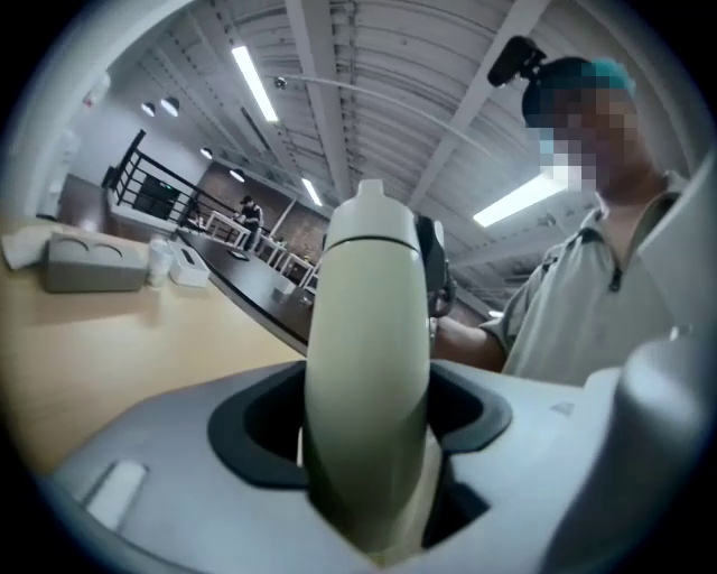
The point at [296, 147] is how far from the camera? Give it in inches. It's about 120.7 inches away.
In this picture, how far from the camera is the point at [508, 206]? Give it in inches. Its depth is about 44.7 inches.
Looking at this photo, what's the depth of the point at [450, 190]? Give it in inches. 84.1 inches.
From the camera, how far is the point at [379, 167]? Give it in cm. Roughly 258.0 centimeters from the viewpoint.
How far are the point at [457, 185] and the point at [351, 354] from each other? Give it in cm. approx 270.5 centimeters
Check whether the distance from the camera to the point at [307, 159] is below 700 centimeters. yes
